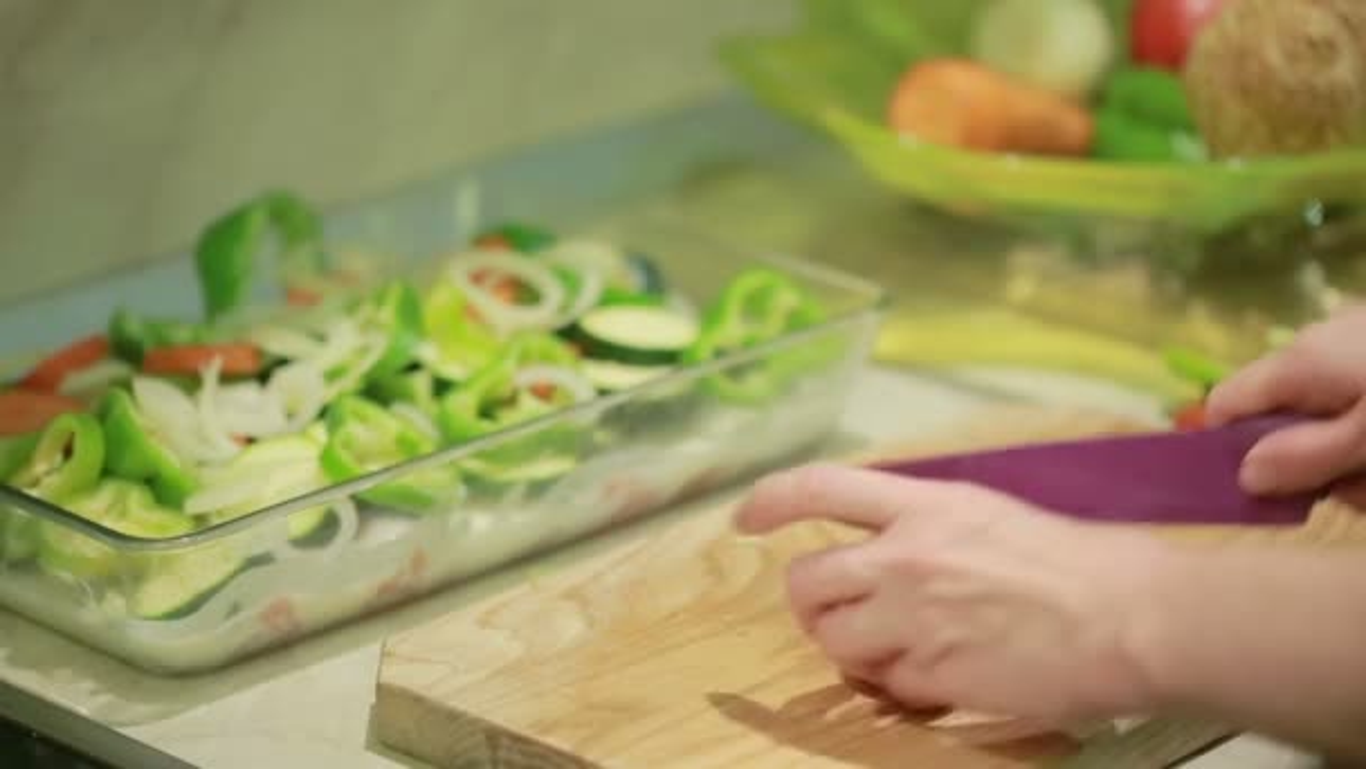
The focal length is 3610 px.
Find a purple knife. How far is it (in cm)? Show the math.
Position in the image: (1128, 475)
Edges: (872, 466), (1317, 493)
Apparent size = √((1317 − 872)² + (493 − 466)²) = 446 px
True size ≈ 19.2 cm
Depth = focal length × true size / apparent size = 3610 × 19.2 / 446 = 155.4 cm
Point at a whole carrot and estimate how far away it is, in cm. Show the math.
Position in the image: (985, 111)
Edges: (895, 93), (1093, 131)
Apparent size = √((1093 − 895)² + (131 − 93)²) = 202 px
True size ≈ 10.7 cm
Depth = focal length × true size / apparent size = 3610 × 10.7 / 202 = 191.2 cm
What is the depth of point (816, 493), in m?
1.441
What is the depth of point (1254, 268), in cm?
192.3
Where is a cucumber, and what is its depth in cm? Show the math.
Position in the image: (636, 333)
Edges: (574, 331), (697, 333)
Apparent size = √((697 − 574)² + (333 − 331)²) = 123 px
True size ≈ 5.8 cm
Depth = focal length × true size / apparent size = 3610 × 5.8 / 123 = 170.2 cm
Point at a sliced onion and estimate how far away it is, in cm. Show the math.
Position in the image: (502, 306)
Edges: (452, 266), (558, 311)
Apparent size = √((558 − 452)² + (311 − 266)²) = 115 px
True size ≈ 5.4 cm
Depth = focal length × true size / apparent size = 3610 × 5.4 / 115 = 169.5 cm
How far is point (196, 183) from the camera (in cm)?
184.1
